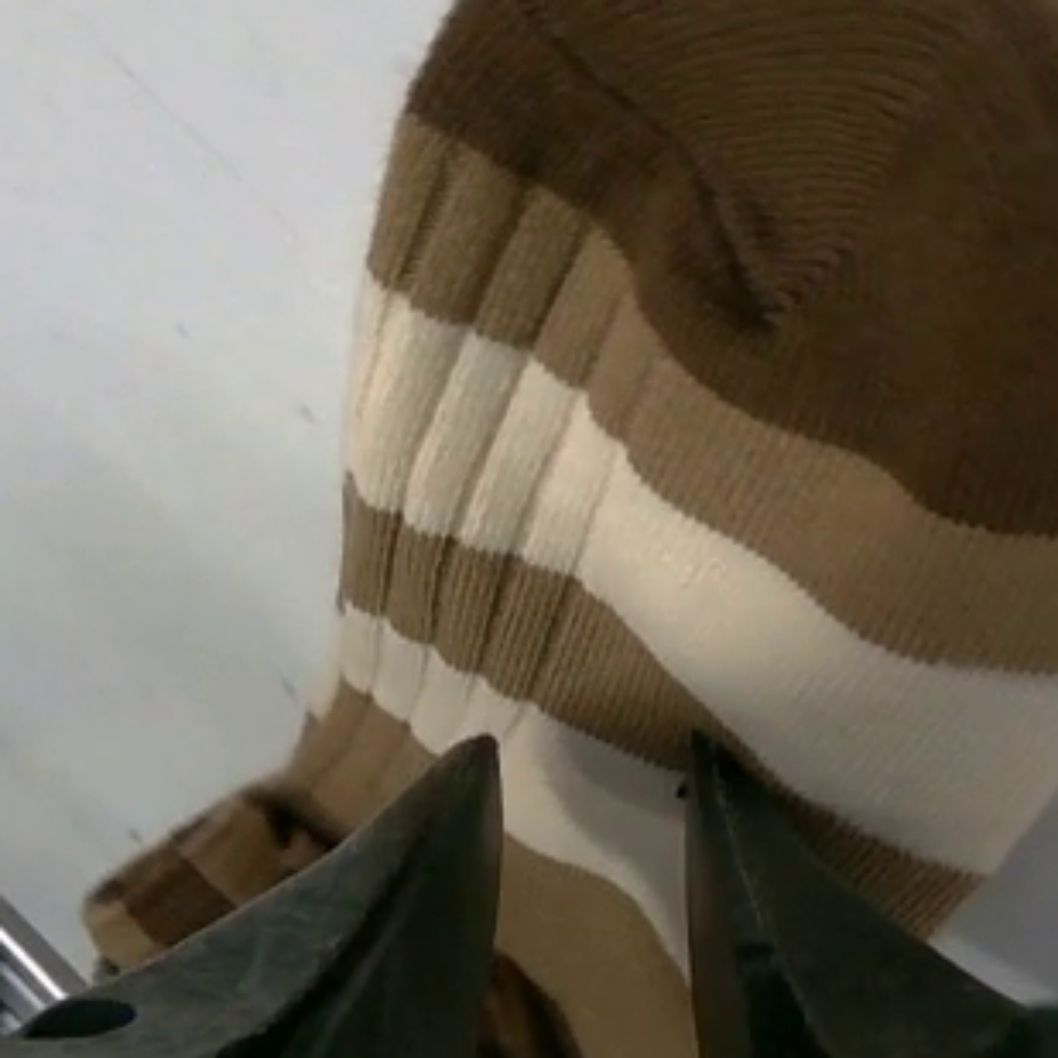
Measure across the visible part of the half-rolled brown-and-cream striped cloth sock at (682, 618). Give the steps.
Physical size ≈ 7.8 cm
Endpoints: (345, 450), (1047, 800)
Apparent size = √((1047 − 345)² + (800 − 450)²) = 784 px
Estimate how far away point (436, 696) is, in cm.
15.5
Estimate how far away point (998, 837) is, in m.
0.121
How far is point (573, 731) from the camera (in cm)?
14.5
